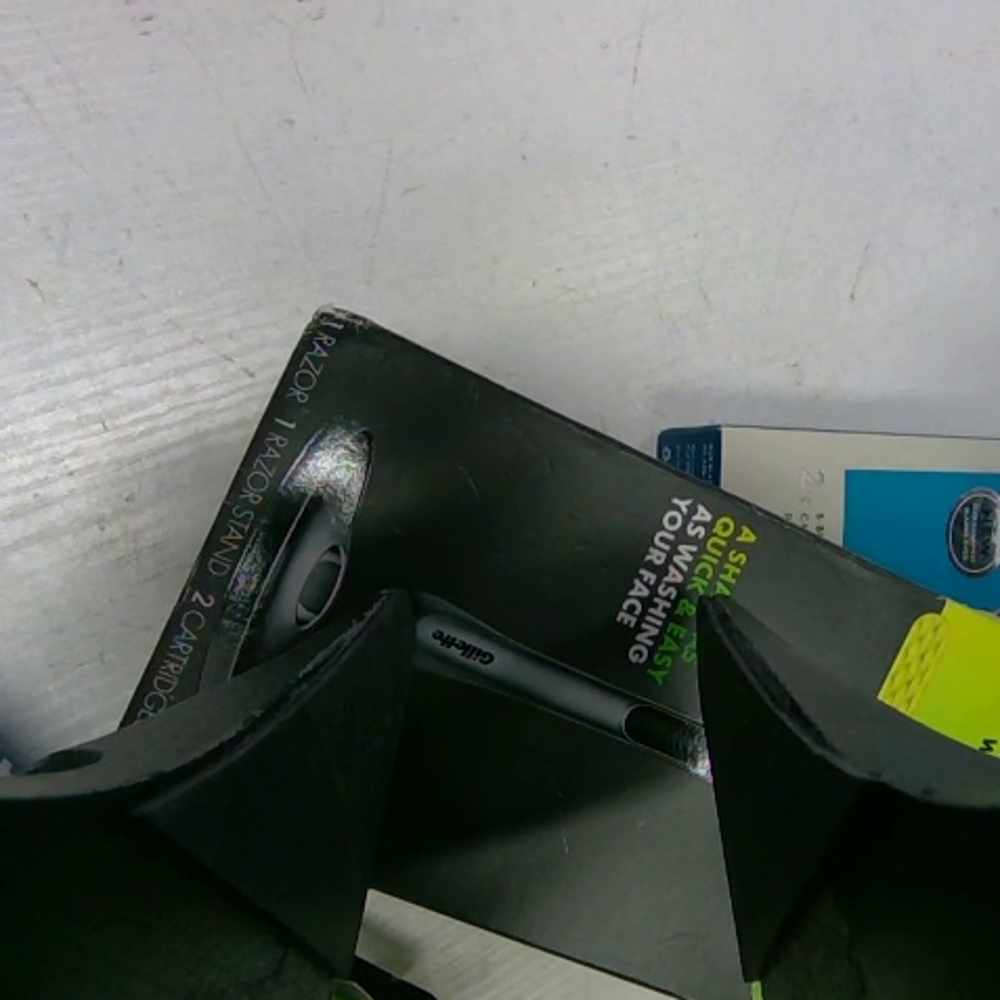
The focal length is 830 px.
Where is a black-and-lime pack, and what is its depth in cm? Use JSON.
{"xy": [554, 554], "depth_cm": 15.5}
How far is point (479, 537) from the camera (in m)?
0.152
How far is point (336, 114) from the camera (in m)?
0.205
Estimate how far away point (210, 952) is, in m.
0.071
